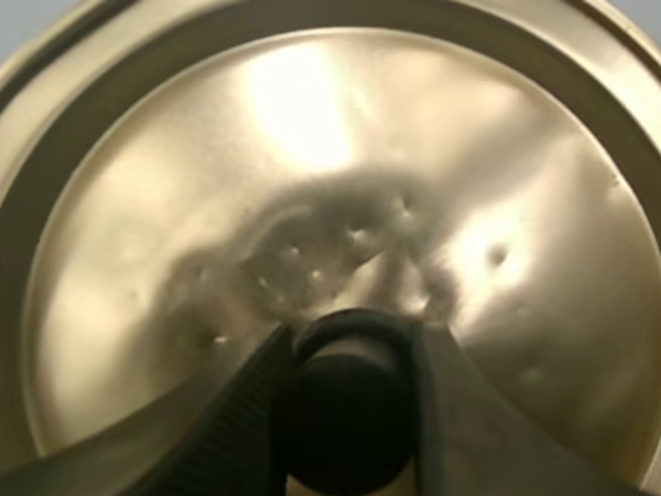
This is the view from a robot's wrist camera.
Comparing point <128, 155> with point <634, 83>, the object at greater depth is point <128, 155>.
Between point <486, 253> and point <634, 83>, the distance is 5 cm.
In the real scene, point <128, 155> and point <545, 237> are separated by 9 cm, point to point.
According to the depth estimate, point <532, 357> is 14 cm from the camera.
